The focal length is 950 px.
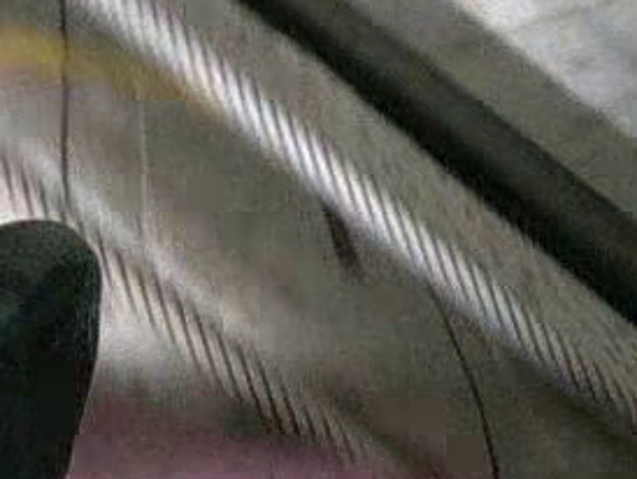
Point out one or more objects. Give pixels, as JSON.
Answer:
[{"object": "dark floor rail", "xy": [289, 3]}]

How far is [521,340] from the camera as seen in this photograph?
0.202 m

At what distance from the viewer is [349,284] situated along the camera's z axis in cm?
19.8

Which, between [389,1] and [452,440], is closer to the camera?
[452,440]

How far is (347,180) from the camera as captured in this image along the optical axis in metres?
0.218

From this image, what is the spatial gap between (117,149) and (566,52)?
451 mm

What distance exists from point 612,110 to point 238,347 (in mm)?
474

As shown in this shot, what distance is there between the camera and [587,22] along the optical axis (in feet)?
1.911

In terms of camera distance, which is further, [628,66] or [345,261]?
[628,66]

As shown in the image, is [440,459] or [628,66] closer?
[440,459]

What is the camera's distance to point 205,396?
16.9cm

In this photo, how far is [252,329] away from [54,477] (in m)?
0.090

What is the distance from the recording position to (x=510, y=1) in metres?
0.591

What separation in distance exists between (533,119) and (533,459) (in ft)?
1.504

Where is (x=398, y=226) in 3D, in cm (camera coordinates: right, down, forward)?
(1.8, -0.3, 21.3)

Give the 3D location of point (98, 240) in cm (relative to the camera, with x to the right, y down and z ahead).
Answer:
(-4.2, 0.0, 18.1)

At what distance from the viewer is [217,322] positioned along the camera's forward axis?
0.587ft

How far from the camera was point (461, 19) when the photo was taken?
1.975 feet
